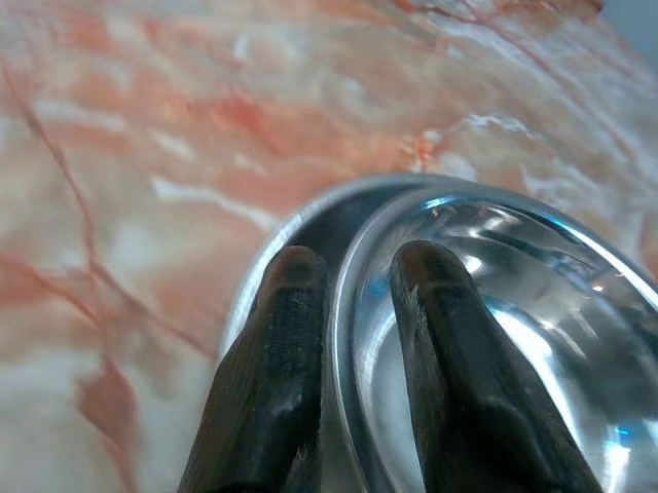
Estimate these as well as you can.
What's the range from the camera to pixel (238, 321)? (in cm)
About 13.9 cm.
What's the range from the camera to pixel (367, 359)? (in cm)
About 14.8 cm.
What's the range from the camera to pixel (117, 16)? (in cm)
About 24.2 cm.
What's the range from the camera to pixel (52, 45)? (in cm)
About 21.0 cm.
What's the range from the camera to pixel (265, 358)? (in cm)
About 6.2 cm.
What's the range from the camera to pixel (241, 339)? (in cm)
About 7.1 cm.
